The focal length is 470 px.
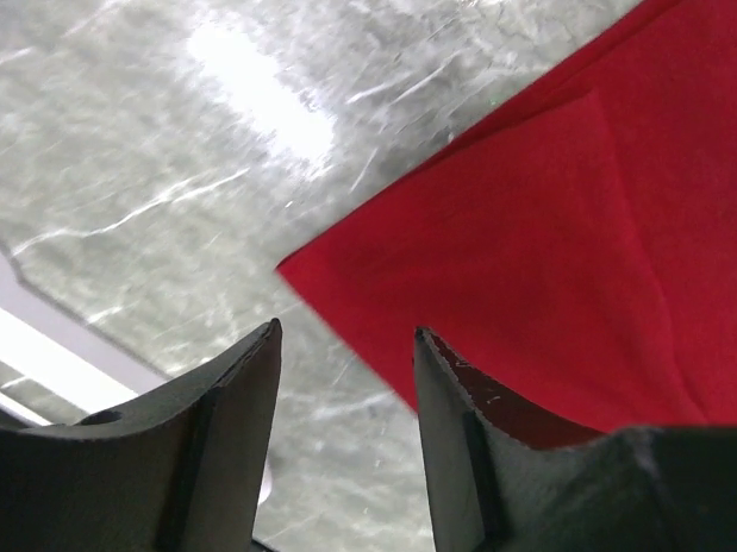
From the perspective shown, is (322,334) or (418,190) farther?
(322,334)

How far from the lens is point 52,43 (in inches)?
6.59

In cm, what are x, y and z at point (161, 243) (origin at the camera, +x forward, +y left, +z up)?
(20.4, 9.1, 1.4)

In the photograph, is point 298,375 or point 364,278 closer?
point 364,278

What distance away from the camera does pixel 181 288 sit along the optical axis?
0.705 feet

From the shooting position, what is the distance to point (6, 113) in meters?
0.181

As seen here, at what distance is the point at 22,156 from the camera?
19.0 centimetres

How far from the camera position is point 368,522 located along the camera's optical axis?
11.40 inches

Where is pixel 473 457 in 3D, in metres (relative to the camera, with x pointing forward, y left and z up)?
(0.068, -0.015, -0.027)

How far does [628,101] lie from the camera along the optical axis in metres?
0.158

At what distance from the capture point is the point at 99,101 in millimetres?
176

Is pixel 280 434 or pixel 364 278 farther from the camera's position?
pixel 280 434

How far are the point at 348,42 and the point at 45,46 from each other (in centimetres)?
11.1

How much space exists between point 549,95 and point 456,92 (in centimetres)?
3.2

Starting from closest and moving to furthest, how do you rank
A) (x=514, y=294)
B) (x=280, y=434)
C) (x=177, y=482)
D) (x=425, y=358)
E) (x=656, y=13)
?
(x=177, y=482), (x=425, y=358), (x=656, y=13), (x=514, y=294), (x=280, y=434)

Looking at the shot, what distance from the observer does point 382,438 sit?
0.825ft

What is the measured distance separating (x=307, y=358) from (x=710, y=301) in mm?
179

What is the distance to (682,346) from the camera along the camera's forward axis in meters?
0.205

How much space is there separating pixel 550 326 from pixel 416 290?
0.205 feet

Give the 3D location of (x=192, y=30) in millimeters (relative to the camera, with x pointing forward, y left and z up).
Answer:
(161, 62, 86)

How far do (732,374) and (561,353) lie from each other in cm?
7.7

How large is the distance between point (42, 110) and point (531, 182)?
0.626 feet

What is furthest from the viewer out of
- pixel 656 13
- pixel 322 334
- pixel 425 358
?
pixel 322 334
